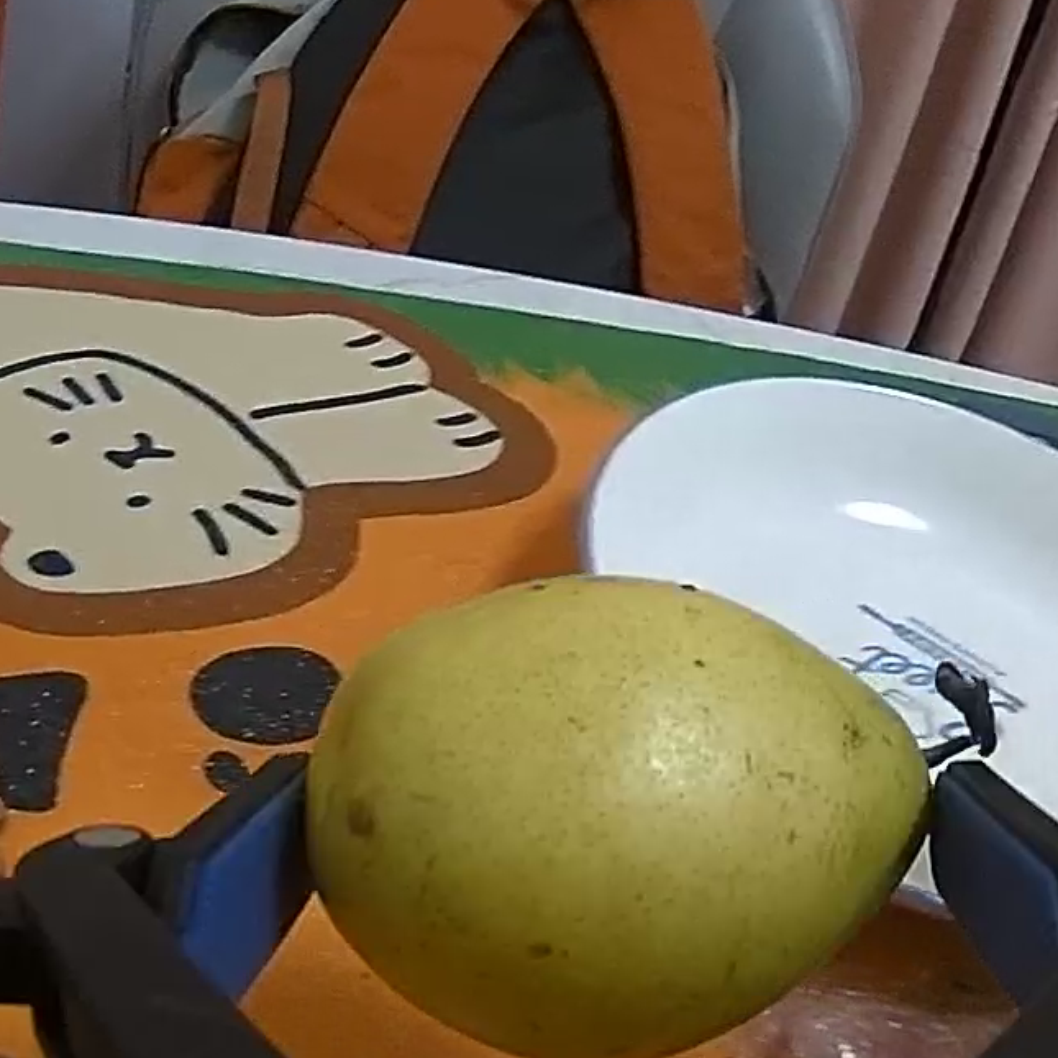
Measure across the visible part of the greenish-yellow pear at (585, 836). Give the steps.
Real span: about 5.6 cm
Opposite edges: (457, 1032), (738, 604)
Apparent span = sqrt((738 - 457)^2 + (1032 - 604)^2) = 512 px
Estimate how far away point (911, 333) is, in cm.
179.6
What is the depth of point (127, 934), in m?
0.08
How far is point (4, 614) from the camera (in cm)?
27.3
